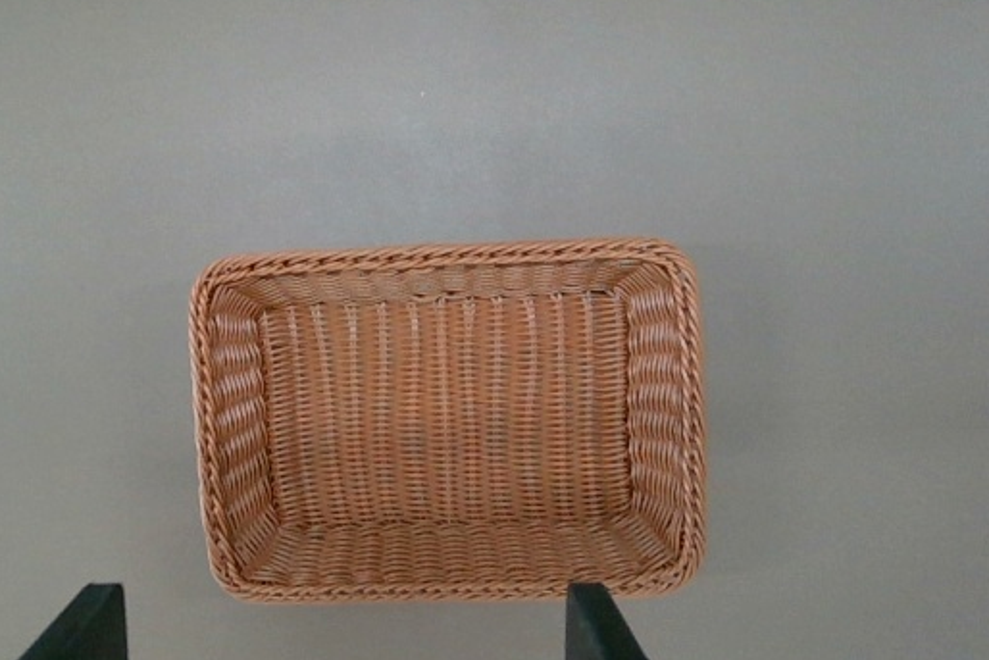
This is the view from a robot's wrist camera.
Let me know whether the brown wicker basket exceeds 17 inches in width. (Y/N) N
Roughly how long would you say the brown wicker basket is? 13.4 inches
